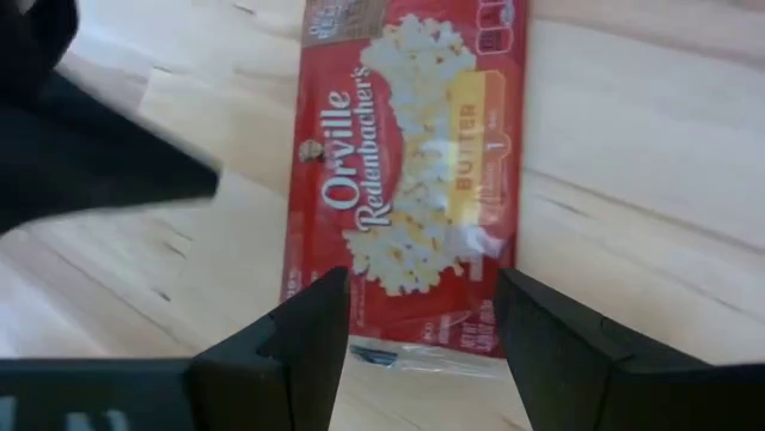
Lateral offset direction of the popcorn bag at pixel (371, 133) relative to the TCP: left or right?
I'd say left.

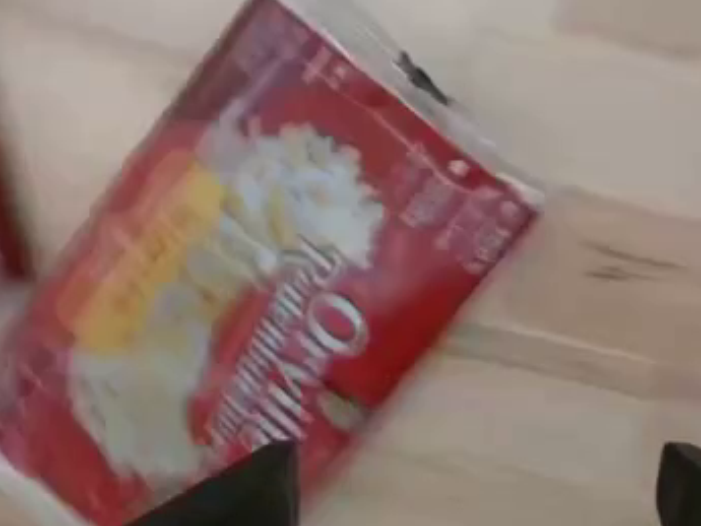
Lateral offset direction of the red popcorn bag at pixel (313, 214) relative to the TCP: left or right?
I'd say left.

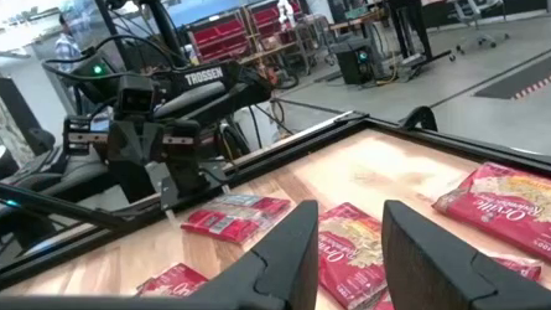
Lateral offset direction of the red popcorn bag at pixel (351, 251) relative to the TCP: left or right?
I'd say right.

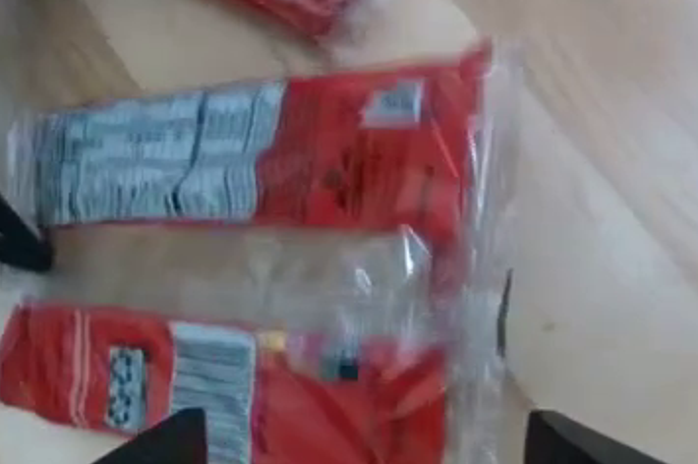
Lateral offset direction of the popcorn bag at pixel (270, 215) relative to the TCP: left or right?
I'd say left.

